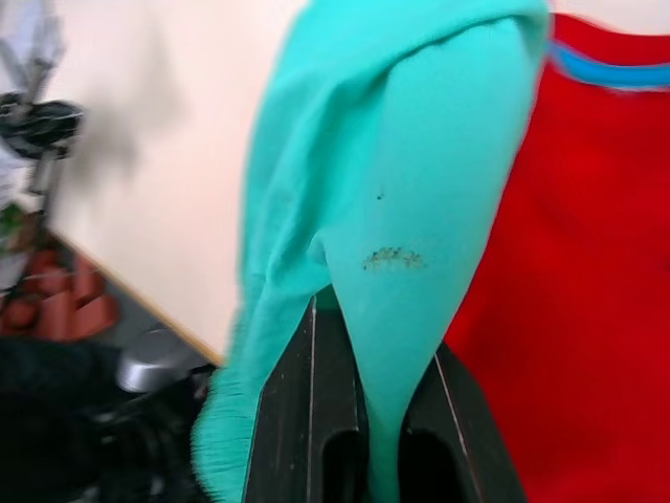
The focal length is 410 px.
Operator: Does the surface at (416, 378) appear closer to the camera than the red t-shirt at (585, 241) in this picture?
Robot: Yes.
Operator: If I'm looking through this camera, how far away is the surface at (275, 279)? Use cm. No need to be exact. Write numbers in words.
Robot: Ten centimetres.
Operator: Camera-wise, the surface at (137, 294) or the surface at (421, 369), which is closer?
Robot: The surface at (421, 369).
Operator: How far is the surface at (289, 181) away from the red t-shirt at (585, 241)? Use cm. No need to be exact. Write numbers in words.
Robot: Fourteen centimetres.
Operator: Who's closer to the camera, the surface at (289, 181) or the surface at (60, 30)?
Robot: The surface at (289, 181).
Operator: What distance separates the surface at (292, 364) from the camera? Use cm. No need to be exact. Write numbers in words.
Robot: Six centimetres.
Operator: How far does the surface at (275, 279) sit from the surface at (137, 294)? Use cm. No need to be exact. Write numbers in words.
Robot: Thirty-three centimetres.
